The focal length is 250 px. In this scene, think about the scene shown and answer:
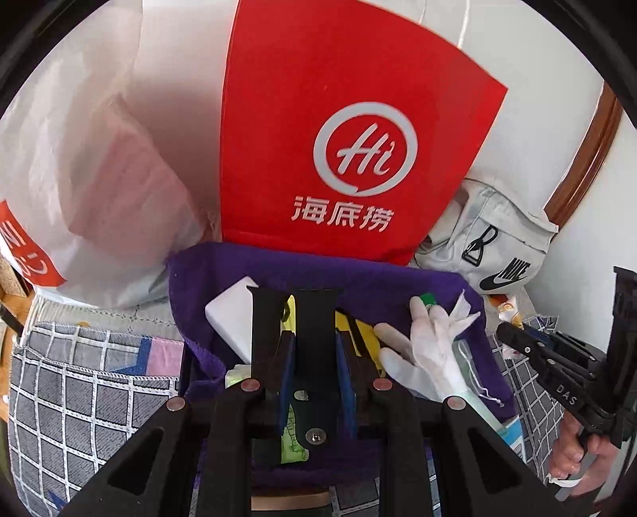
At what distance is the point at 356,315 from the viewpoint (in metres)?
0.26

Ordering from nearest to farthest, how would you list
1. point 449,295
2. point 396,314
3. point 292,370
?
point 292,370, point 396,314, point 449,295

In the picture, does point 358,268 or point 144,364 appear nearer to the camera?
point 144,364

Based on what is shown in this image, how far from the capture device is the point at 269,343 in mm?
160

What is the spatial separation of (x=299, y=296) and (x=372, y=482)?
182mm

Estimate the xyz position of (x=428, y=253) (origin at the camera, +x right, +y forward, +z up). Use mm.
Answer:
(164, 325, 32)

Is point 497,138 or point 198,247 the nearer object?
point 198,247

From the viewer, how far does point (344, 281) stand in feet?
0.86

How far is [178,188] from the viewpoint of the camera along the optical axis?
17.9 cm

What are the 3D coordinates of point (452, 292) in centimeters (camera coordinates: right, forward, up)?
(18.7, 29.3, -2.2)

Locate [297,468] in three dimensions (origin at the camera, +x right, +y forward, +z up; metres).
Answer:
(-0.012, 0.136, -0.138)

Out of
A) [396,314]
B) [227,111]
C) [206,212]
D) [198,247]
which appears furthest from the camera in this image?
[396,314]

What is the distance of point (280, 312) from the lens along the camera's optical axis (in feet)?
0.57

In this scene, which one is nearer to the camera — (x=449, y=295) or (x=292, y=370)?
(x=292, y=370)

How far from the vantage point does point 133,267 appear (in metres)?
0.16

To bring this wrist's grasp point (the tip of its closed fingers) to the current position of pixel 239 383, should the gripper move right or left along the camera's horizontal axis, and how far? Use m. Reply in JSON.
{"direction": "left", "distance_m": 0.026}

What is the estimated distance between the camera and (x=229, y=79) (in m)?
0.12

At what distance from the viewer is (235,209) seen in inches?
8.15

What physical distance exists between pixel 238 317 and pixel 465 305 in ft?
0.85

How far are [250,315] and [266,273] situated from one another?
6.1cm

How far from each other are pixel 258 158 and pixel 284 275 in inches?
4.66

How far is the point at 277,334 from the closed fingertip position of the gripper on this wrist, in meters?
0.04

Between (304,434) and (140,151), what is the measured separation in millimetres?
206

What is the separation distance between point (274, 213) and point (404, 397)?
185mm

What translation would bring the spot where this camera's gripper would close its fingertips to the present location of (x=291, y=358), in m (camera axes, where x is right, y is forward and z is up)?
(-0.010, -0.031, 0.000)

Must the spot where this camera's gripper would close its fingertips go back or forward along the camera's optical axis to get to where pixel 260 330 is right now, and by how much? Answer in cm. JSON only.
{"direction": "forward", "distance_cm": 3.4}

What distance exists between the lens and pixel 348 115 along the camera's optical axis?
145 millimetres
